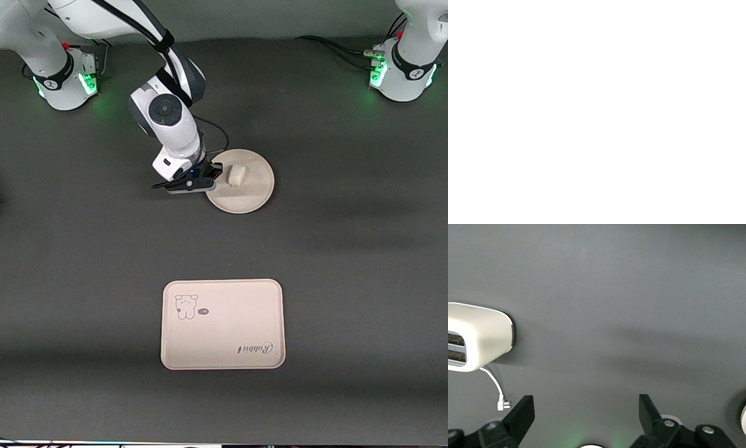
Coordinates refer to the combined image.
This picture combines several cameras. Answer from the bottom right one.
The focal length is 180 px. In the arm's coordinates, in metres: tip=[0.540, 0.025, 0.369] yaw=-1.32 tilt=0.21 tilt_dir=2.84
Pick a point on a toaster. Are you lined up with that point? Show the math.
Toaster: at (478, 340)
Spot straight below the gripper: (609, 324)
Offset right in the image ≈ -0.292 m
Offset up in the image ≈ -0.006 m
Image right, in the arm's axes = (cos(yaw), sin(yaw)) = (cos(-1.32), sin(-1.32)) = (0.248, -0.969)
Image up, in the arm's axes = (-sin(yaw), cos(yaw)) = (0.969, 0.248)
Move = offset right × image right + offset up × image up = -0.292 × (0.248, -0.969) + (-0.006) × (0.969, 0.248) = (-0.078, 0.281) m
New position = tip + move = (0.540, 0.025) + (-0.078, 0.281) = (0.462, 0.306) m
Distance to move = √((-0.078)² + 0.281²) = 0.292 m
Lined up (within 0.02 m)? 0.292 ≥ 0.02, so no
